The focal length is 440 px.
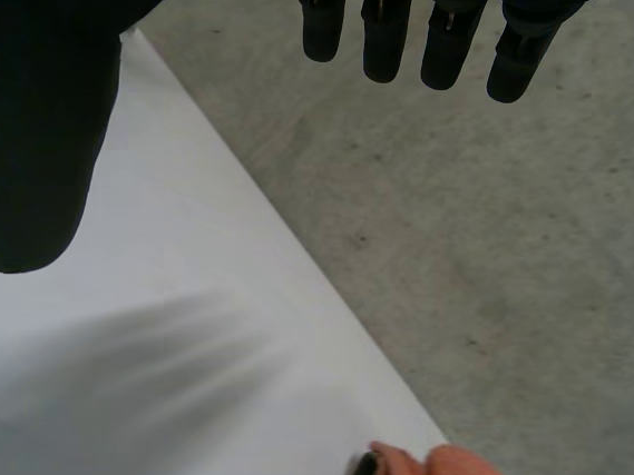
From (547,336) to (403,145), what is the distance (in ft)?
1.018

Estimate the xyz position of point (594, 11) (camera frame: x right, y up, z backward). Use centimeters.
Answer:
(33.7, 27.5, -53.9)

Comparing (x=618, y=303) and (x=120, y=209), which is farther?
(x=618, y=303)

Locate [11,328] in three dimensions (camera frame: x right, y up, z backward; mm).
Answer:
(-147, -44, -206)

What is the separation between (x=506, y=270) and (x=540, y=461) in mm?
245

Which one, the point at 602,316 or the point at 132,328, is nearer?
the point at 132,328

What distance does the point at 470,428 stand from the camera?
59.0 centimetres

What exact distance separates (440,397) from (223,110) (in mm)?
544

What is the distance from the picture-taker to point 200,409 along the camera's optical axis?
26.8 cm

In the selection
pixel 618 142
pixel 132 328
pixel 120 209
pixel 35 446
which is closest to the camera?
pixel 35 446

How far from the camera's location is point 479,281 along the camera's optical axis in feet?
1.919

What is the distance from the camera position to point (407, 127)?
0.614m

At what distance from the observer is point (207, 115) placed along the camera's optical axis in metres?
0.720

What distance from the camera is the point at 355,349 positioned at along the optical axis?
0.548 meters

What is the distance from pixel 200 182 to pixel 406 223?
0.936 ft

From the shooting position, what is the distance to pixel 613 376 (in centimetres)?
53.6

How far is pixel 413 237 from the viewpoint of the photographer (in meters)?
0.613

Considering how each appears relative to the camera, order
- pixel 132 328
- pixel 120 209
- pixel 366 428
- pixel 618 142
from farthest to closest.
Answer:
pixel 618 142 → pixel 366 428 → pixel 120 209 → pixel 132 328

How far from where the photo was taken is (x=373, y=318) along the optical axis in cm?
63.3

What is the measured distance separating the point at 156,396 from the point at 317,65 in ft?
1.789

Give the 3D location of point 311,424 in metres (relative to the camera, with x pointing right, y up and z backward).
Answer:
(-0.005, -0.151, -0.354)

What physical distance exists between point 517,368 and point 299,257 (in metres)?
0.319

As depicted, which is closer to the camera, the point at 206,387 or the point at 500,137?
the point at 206,387
